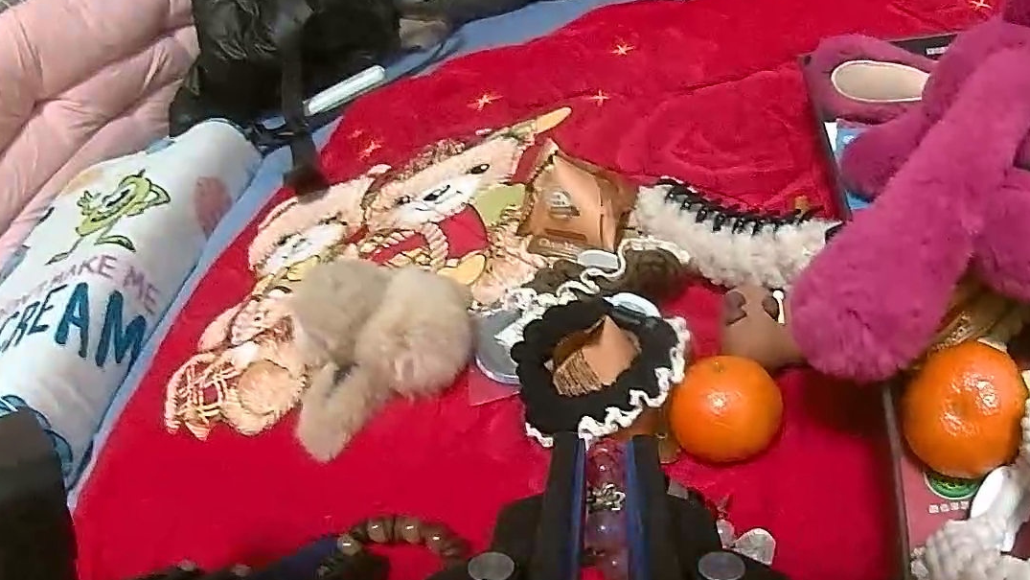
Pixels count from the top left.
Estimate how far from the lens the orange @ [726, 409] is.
0.185 meters
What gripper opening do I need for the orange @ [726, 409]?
0.038 meters
